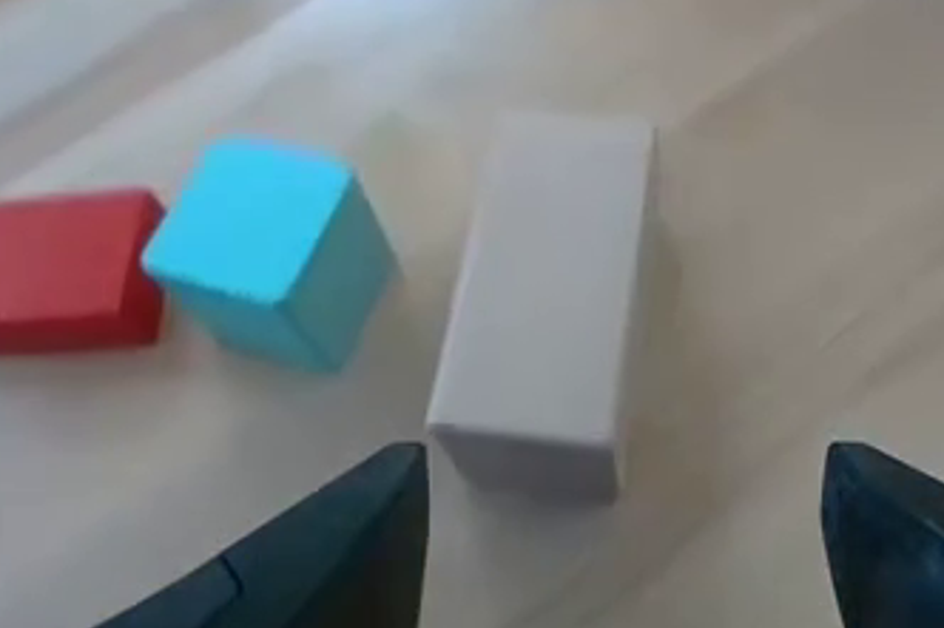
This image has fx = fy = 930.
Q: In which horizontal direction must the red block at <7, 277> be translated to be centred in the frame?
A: right
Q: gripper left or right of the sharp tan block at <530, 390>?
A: right
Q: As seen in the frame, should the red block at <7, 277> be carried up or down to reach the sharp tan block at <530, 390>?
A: down
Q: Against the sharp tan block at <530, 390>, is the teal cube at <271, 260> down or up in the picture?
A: up
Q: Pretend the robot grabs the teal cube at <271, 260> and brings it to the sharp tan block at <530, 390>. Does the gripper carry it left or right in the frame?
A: right
